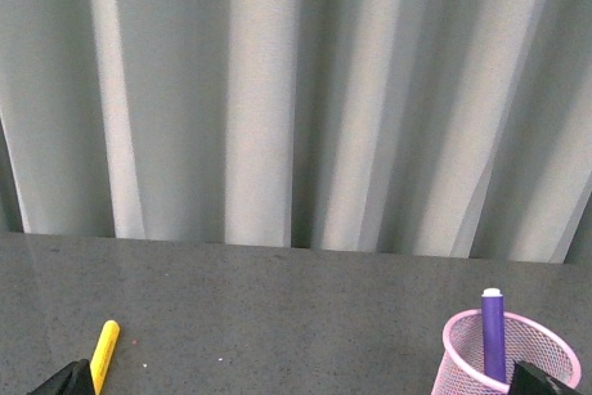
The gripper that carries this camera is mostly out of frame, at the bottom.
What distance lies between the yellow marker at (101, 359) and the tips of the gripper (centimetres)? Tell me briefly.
About 37.9cm straight-line.
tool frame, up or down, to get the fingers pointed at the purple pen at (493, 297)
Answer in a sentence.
In the end effector's frame, the vertical direction toward the purple pen at (493, 297) is down.
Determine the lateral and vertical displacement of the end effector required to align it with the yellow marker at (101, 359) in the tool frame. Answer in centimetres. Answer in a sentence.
Aligning the claw with the yellow marker at (101, 359) in gripper coordinates takes 13.8cm left and 22.1cm down.
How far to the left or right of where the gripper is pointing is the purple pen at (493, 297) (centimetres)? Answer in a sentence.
I'd say 16.9cm right.
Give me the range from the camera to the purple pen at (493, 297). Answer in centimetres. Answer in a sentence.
The camera is 36.9cm from the purple pen at (493, 297).
